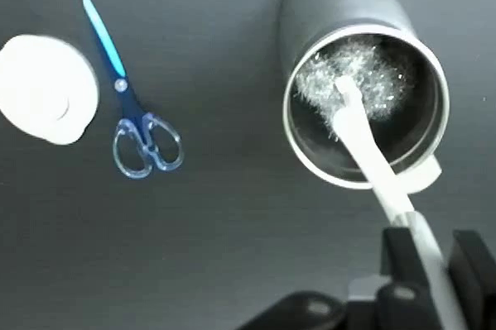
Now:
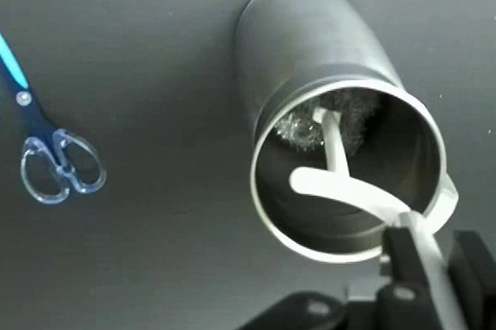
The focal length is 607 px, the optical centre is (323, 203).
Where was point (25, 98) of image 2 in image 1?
[122, 84]
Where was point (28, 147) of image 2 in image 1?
[121, 128]
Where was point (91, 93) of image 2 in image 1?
[177, 84]
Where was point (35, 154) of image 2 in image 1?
[126, 134]
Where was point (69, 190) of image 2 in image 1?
[152, 167]
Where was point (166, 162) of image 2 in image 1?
[236, 147]
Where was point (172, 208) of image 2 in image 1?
[238, 188]
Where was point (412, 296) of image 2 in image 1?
on the gripper
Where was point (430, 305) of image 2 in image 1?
on the gripper
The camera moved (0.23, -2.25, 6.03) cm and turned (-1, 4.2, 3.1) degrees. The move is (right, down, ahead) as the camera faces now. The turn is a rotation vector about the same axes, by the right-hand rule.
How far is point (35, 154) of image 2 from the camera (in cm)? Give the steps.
Match in image 1: (126, 134)
Lens distortion: small
Without the rotation = (126, 134) rotated by (1, -4.2, -3.1) degrees = (71, 134)
Disparity in x = 71 - 35 = 36 px
Pixels from centre = 71 - 323 = -252 px
Depth = (focal length * move right - pixels from centre * move ahead) / disparity = (607 * 0.23 - (-252) * 6.03) / 36 = (139.61 - (-1519.56)) / 36 = 1659.17 / 36 = 46.1 cm
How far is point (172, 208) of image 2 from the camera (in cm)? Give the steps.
Match in image 1: (238, 188)
Lens distortion: small
Without the rotation = (238, 188) rotated by (1, -4.2, -3.1) degrees = (191, 183)
Disparity in y = 183 - 208 = -25 px
Pixels from centre = 183 - 203 = -20 px
Depth = (focal length * move down - pixels from centre * move ahead) / disparity = (607 * (-2.25) - (-20) * 6.03) / (-25) = (-1365.75 - (-120.6)) / (-25) = -1245.15 / (-25) = 49.8 cm
